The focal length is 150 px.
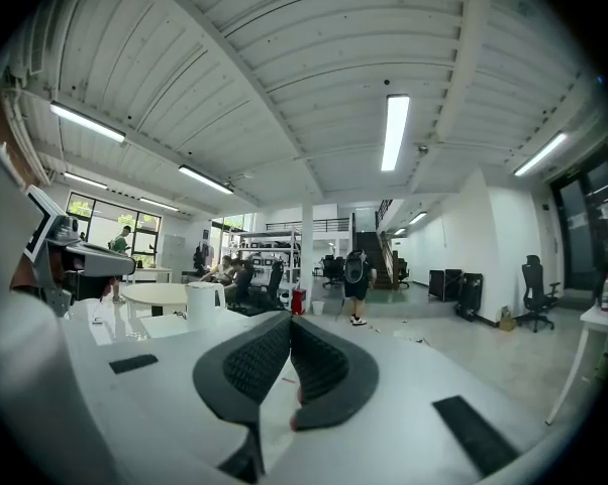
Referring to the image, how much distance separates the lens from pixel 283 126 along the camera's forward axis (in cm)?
149.4

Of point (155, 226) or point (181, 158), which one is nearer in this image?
point (181, 158)

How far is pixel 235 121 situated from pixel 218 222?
452.7 cm

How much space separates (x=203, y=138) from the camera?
165.9 cm

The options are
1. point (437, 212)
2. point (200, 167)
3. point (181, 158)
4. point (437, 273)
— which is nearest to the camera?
point (181, 158)

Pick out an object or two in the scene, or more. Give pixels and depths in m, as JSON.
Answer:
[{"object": "kettle", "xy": [204, 300], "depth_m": 0.615}]

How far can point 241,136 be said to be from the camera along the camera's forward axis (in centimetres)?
175.1

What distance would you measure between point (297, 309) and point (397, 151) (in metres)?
3.059

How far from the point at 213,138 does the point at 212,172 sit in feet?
3.211

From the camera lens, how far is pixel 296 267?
3.339 metres

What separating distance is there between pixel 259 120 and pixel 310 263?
278.1 cm

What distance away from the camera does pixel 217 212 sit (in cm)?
440.0

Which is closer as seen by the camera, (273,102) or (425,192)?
(273,102)

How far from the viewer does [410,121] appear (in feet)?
4.446

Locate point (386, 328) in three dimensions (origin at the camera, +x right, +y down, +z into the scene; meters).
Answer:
(1.406, 1.454, 2.246)

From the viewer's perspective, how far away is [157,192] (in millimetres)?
2697

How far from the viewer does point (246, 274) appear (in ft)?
8.684

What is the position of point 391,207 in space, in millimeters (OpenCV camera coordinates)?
(2640, -1055, 4226)
